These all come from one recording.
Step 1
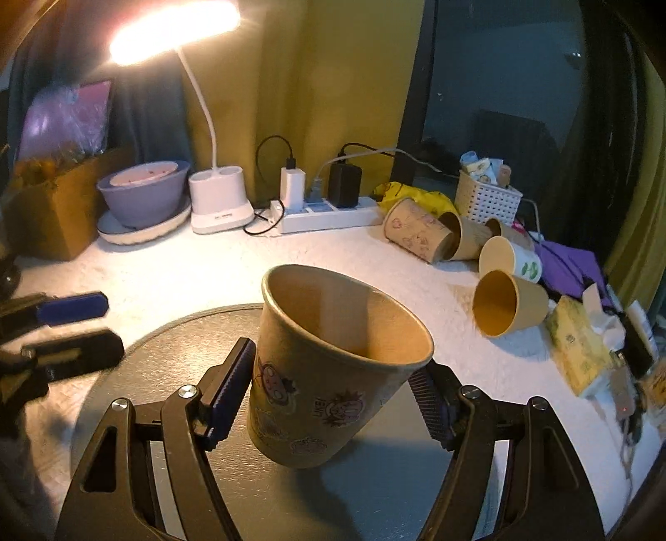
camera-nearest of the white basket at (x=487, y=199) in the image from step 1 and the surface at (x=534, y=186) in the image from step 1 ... white basket at (x=487, y=199) in the image from step 1
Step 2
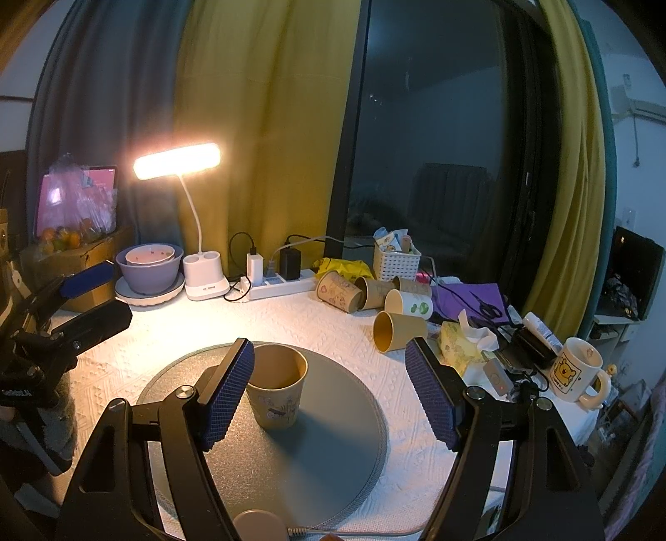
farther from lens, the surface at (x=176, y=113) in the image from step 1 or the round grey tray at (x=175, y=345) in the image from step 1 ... surface at (x=176, y=113) in the image from step 1
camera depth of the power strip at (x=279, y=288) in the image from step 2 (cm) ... 57
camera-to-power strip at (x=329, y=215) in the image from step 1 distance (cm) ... 38
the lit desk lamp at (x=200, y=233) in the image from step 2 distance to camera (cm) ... 52
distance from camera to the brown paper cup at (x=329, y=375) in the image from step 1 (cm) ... 7
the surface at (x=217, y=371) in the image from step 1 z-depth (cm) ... 9
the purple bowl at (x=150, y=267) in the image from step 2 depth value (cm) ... 42
